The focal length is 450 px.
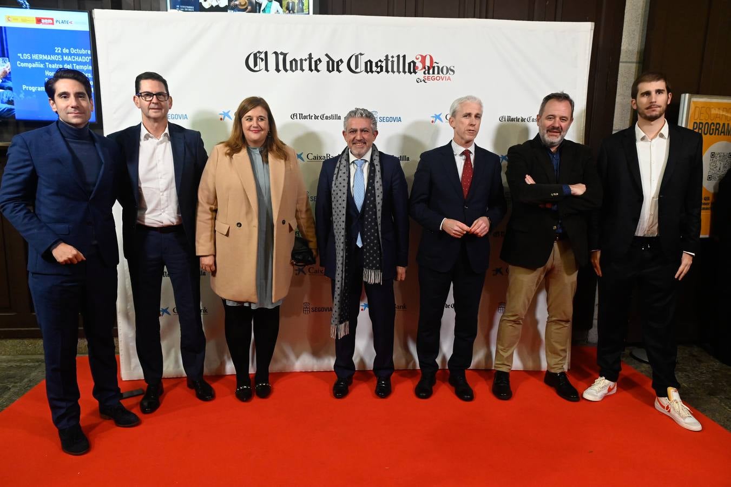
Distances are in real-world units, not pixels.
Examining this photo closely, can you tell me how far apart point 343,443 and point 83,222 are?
5.86 ft

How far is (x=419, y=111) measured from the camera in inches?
125

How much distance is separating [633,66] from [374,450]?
3.45 meters

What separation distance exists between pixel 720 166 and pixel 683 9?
4.09 ft

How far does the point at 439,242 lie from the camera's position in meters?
2.80

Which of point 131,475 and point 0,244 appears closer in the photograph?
point 131,475

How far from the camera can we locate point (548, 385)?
311 centimetres

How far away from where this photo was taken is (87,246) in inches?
91.0

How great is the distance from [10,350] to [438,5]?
14.5 feet

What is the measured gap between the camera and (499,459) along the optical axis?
2.33 metres

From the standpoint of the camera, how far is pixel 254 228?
2.63 meters

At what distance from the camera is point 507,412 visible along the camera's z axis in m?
2.78

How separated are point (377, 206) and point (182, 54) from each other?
5.44 ft

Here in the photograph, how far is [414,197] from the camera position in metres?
2.84

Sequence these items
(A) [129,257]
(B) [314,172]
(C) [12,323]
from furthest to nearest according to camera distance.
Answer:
1. (C) [12,323]
2. (B) [314,172]
3. (A) [129,257]

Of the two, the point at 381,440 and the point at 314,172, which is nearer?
the point at 381,440

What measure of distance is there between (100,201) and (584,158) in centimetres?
279

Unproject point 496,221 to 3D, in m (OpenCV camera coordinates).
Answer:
(0.83, -0.14, 2.84)

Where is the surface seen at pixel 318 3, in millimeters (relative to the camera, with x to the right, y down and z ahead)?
(-339, -1749, 3277)

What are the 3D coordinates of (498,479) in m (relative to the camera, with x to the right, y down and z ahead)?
(0.64, 1.14, 2.18)

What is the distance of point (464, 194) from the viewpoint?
110 inches

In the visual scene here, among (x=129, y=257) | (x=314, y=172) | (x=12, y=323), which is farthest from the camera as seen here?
(x=12, y=323)
